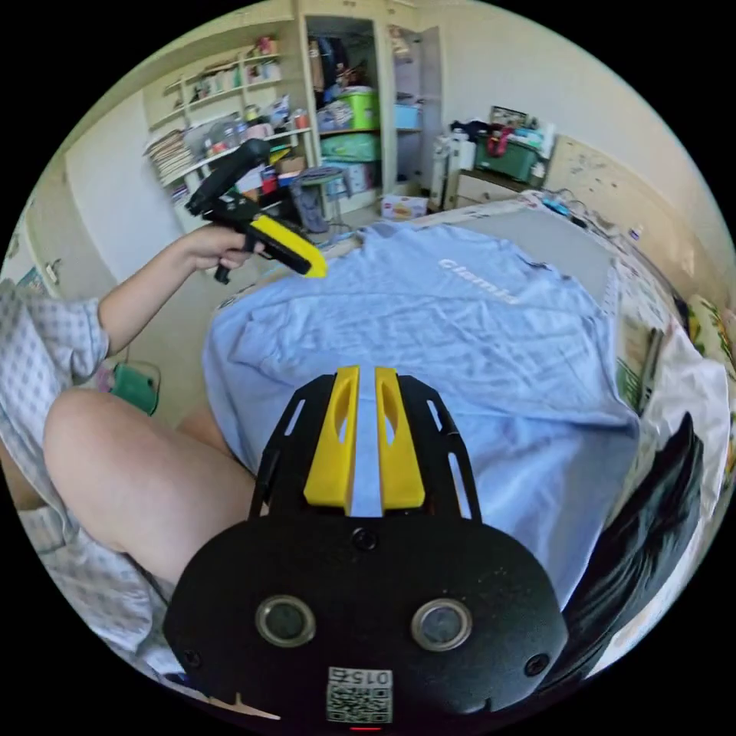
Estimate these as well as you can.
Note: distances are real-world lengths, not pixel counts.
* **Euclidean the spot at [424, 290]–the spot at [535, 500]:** 0.450 meters
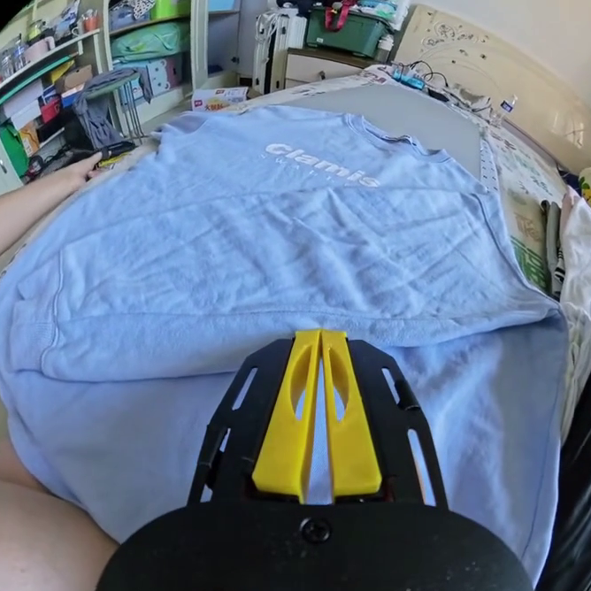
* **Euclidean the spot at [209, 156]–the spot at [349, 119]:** 0.404 meters
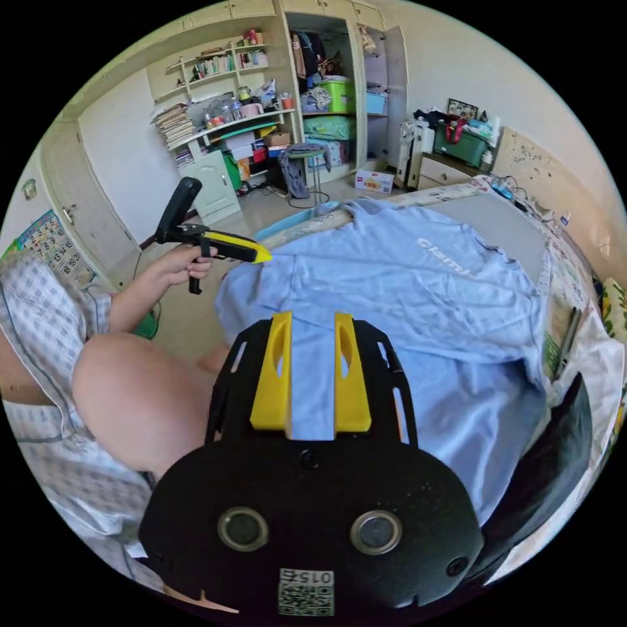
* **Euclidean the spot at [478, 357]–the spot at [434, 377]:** 0.124 meters
